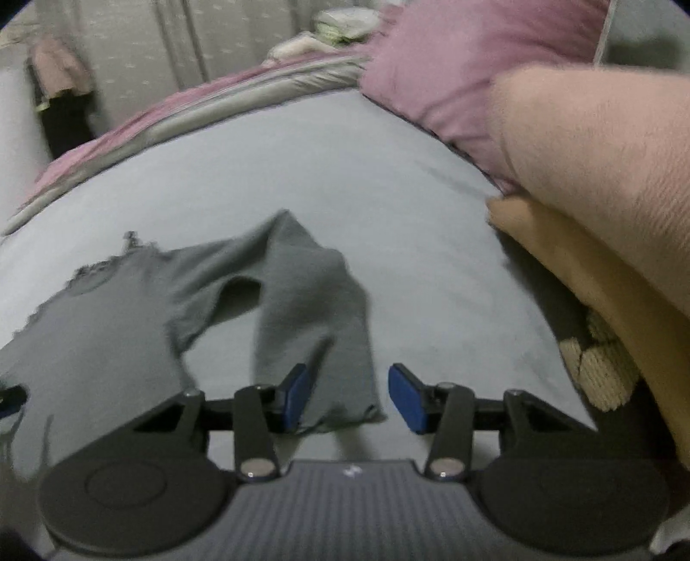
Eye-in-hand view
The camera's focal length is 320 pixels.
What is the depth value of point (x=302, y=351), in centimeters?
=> about 16.8 centimeters
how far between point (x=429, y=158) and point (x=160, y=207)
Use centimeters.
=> about 30.2 centimeters
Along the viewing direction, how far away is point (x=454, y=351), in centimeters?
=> about 17.2 centimeters
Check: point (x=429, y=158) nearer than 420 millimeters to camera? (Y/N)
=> Y
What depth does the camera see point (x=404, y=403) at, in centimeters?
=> about 10.7 centimeters
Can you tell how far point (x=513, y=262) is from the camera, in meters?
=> about 0.212 meters
